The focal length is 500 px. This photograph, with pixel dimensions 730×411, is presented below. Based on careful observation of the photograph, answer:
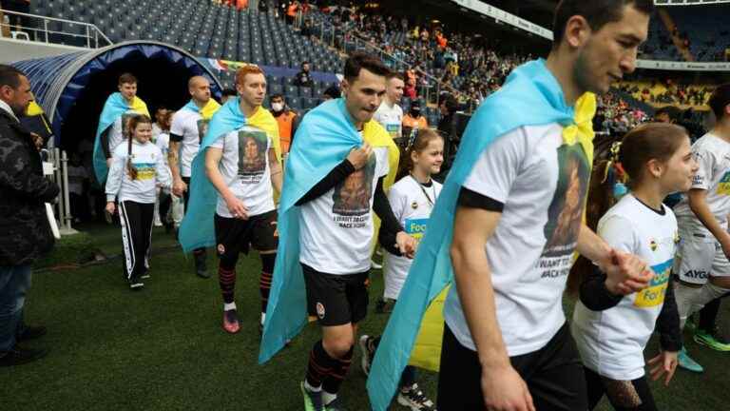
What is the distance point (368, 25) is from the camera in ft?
80.8

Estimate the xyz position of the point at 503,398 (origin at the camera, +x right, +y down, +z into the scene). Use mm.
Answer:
(333, 464, 1196)

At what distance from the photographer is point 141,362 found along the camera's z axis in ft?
11.4

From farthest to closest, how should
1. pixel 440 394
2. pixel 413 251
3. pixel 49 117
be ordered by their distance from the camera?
pixel 49 117 > pixel 413 251 > pixel 440 394

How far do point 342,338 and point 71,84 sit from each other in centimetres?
595

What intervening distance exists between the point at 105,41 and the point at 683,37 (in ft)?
153

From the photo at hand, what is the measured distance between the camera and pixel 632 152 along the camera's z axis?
219 cm

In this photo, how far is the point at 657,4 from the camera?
37.1 m

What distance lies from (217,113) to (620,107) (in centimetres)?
3446

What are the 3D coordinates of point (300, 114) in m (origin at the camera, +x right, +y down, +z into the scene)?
(-1.48, -2.09, 11.42)

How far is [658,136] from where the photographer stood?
2105 mm

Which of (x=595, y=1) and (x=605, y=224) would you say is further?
(x=605, y=224)

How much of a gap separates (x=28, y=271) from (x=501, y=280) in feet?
11.2

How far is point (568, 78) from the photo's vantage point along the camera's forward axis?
1371 millimetres

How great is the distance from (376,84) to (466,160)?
1.36 m

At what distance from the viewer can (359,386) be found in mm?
3277

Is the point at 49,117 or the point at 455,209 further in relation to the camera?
the point at 49,117

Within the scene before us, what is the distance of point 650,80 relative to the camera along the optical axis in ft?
140

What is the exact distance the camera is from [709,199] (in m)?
3.51

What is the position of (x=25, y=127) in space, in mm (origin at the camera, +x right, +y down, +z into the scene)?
(-2253, -514, 3293)

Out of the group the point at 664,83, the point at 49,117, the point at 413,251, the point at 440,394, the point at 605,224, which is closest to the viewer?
the point at 440,394

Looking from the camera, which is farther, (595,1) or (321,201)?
(321,201)

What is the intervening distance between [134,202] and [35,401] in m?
2.33
